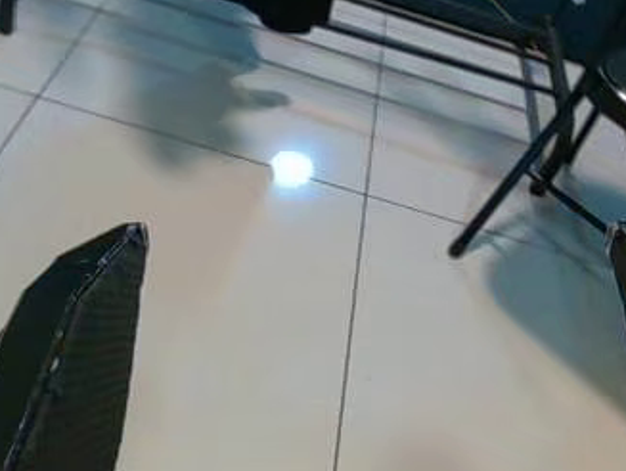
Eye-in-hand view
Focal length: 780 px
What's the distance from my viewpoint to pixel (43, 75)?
about 128.3 cm
